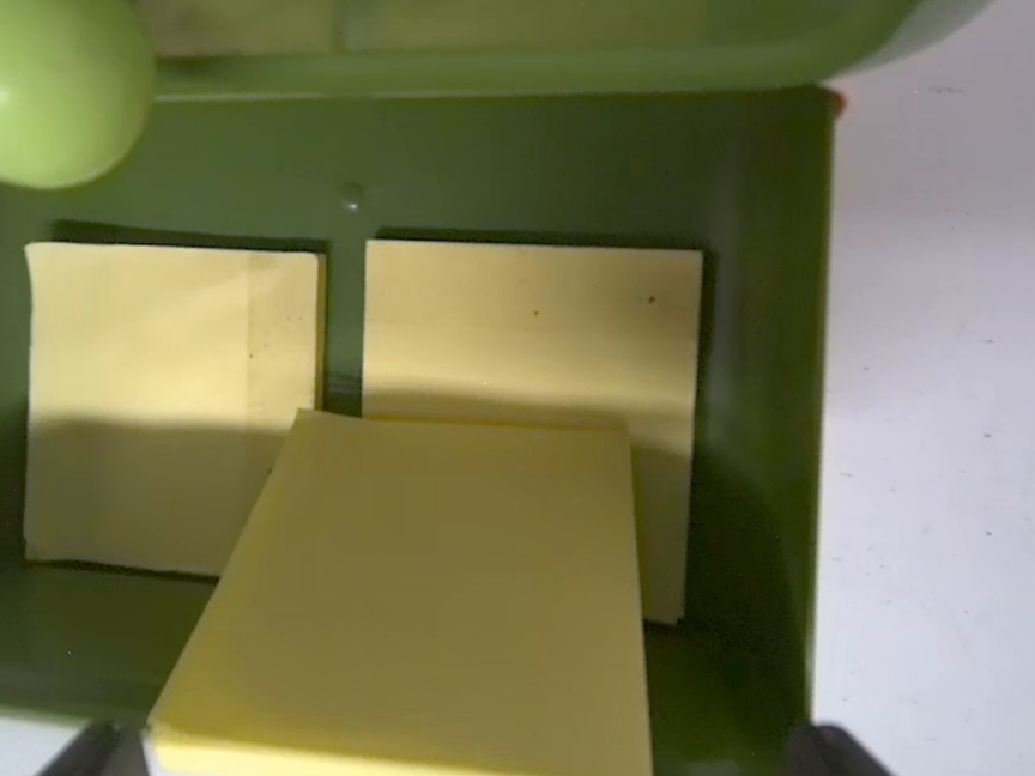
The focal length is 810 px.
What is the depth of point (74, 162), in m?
0.085
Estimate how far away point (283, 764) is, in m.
0.121
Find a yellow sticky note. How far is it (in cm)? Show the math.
Pixel: (442, 546)
Opposite edges: (217, 588), (640, 624)
Apparent size = √((640 − 217)² + (624 − 588)²) = 425 px
True size ≈ 7.8 cm
Distance from the camera = focal length × true size / apparent size = 810 × 7.8 / 425 = 14.9 cm
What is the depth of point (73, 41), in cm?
7.9
